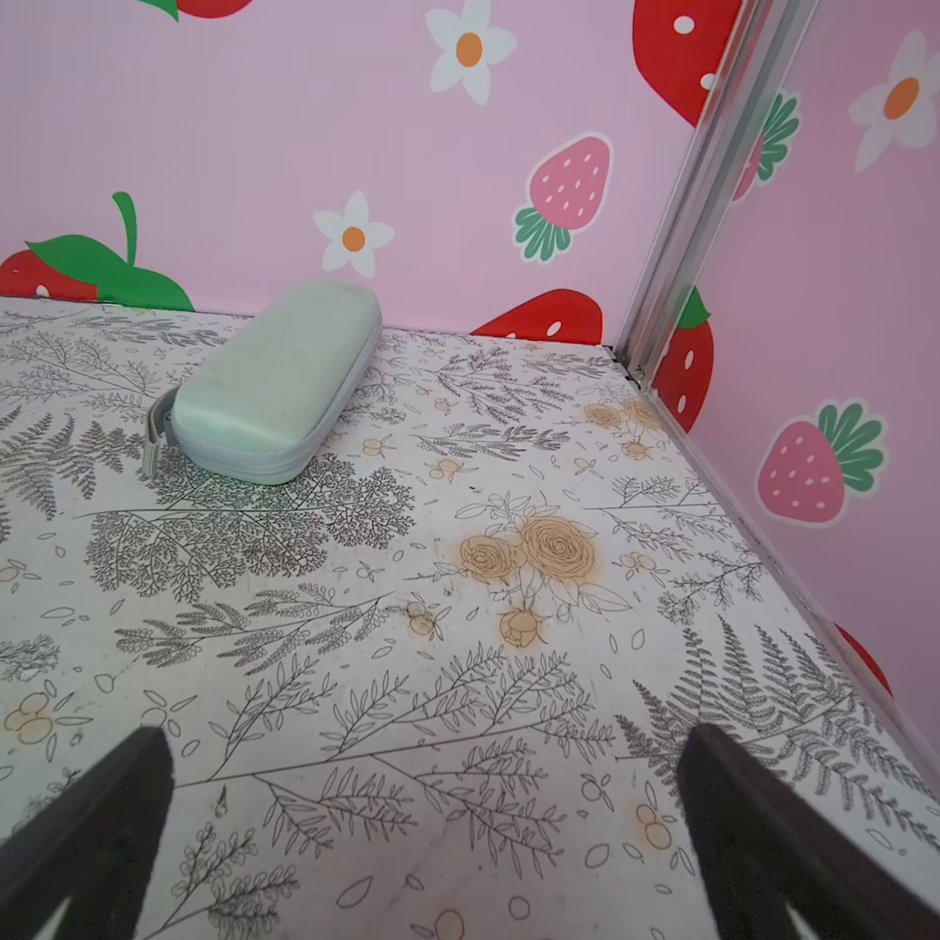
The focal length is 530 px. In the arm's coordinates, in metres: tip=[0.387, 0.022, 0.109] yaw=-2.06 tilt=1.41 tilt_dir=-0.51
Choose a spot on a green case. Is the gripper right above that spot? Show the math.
Green case: at (275, 383)
Spot straight below the gripper: (371, 937)
Error right in the image ≈ -0.069 m
Error up in the image ≈ 0.202 m
Image right, in the arm's axes = (cos(yaw), sin(yaw)) = (cos(-2.06), sin(-2.06)) = (-0.470, -0.883)
Image up, in the arm's axes = (-sin(yaw), cos(yaw)) = (0.883, -0.470)
Move = error right × image right + error up × image up = -0.069 × (-0.470, -0.883) + 0.202 × (0.883, -0.470) = (0.211, -0.034) m
New position = tip + move = (0.387, 0.022) + (0.211, -0.034) = (0.598, -0.012) m
Length of the move = √(0.211² + (-0.034)²) = 0.214 m
Lined up (within 0.02 m)? 0.214 ≥ 0.02, so no
